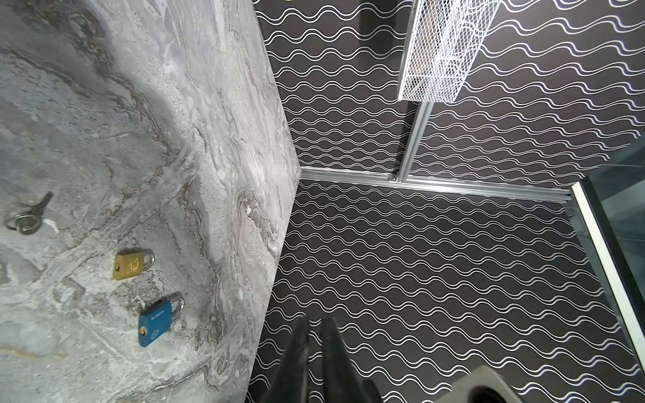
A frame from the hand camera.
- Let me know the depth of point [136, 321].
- 27 centimeters
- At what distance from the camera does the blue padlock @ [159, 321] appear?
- 28 centimeters
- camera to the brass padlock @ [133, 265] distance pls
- 24 centimeters
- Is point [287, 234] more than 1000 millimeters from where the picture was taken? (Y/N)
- N
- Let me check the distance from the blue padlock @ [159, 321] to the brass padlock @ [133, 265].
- 8 centimeters
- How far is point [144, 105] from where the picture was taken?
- 25 centimeters
